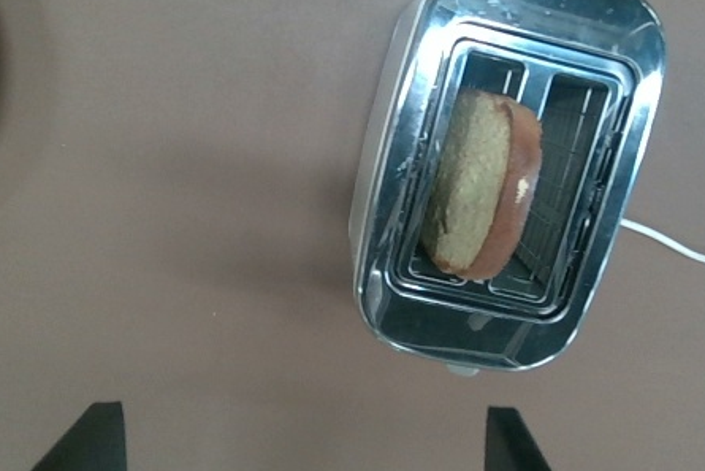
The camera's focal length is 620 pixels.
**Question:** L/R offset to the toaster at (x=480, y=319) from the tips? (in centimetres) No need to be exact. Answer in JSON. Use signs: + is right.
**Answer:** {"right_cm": 9}

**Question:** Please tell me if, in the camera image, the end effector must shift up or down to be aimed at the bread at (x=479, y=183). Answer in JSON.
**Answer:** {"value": "up"}

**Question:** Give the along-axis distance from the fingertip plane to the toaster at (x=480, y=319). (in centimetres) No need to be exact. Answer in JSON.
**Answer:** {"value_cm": 22}

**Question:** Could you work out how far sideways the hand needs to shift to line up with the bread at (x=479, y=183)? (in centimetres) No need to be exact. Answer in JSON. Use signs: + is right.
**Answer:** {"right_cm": 8}

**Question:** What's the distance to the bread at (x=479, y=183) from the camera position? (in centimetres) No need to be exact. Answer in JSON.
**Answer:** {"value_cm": 34}

